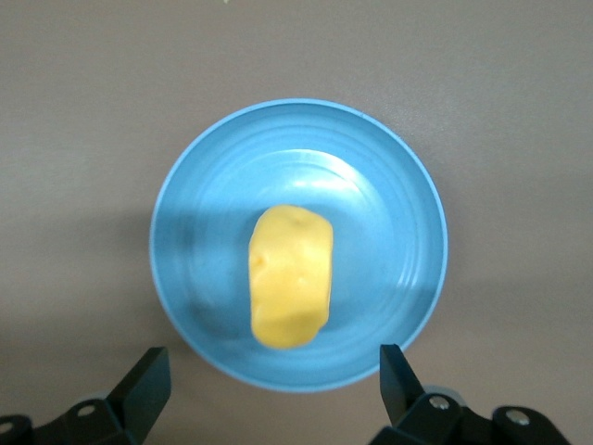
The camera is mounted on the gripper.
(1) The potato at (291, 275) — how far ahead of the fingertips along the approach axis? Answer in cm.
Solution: 5.5
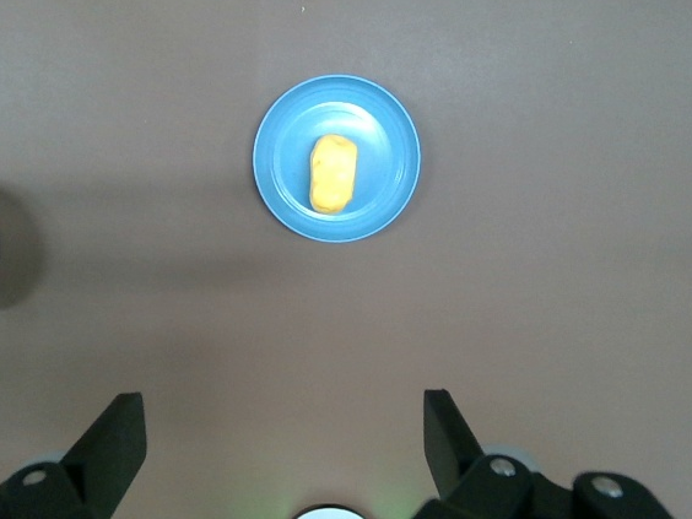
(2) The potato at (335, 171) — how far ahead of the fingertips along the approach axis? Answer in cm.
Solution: 38.8
